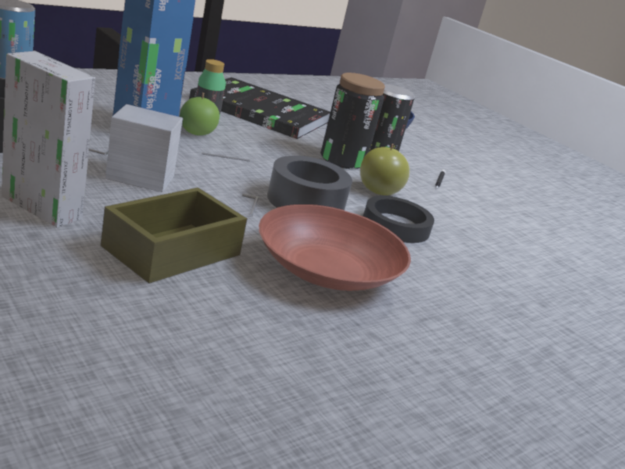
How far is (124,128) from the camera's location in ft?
3.05

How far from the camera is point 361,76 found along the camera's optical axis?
1.19 meters

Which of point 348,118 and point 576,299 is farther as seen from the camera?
point 348,118

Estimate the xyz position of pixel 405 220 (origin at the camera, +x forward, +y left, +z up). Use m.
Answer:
(1.062, -0.135, 0.020)

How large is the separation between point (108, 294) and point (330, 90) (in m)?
0.99

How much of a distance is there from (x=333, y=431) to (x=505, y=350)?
0.880ft

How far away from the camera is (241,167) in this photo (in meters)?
1.10

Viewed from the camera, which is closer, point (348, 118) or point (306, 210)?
point (306, 210)

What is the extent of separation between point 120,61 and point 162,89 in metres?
0.08

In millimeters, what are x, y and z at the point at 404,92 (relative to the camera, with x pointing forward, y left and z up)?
(1234, -156, 241)

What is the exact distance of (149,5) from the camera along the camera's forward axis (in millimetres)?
1021

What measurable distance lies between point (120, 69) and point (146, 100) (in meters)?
0.07

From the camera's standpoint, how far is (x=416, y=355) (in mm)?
756

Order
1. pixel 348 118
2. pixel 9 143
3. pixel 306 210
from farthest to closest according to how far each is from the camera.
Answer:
pixel 348 118
pixel 306 210
pixel 9 143

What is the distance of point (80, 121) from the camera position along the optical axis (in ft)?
2.58

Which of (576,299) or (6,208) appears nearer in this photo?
(6,208)

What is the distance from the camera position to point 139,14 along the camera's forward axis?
1042 mm

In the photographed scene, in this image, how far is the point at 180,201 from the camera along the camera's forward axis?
0.86m

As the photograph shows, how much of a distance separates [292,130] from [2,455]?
2.765 feet

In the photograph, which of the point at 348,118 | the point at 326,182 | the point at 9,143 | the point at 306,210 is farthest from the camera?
the point at 348,118

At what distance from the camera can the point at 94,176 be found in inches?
37.93

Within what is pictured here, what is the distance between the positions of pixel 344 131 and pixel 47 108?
515 mm

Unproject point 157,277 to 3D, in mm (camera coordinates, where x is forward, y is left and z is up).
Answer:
(769, 164, -46)
